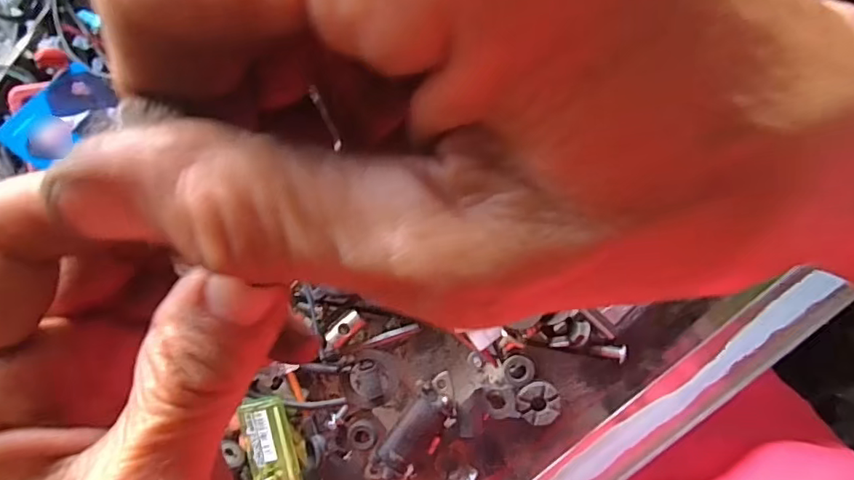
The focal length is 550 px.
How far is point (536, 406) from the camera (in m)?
0.278
